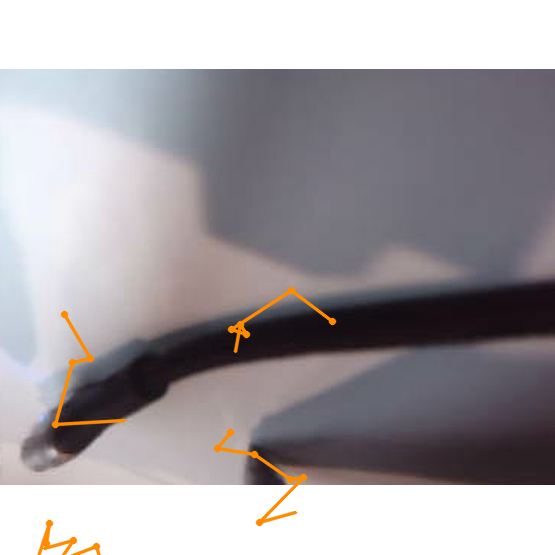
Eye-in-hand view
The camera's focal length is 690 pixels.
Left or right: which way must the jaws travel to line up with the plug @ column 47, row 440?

The answer is left.

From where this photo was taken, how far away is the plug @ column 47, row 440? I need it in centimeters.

Around 9.9 cm.

